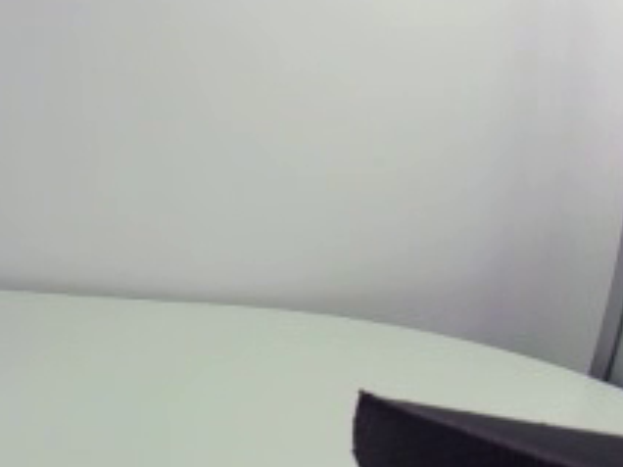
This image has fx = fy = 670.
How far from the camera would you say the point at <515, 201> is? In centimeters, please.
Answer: 89.2 cm
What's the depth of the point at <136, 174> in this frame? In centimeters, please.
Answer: 76.2 cm
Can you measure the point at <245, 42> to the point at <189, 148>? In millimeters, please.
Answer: 142 mm
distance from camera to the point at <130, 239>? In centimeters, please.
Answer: 77.7 cm
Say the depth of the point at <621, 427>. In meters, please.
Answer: 0.578 m
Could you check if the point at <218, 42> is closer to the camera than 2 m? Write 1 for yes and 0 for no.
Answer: 1
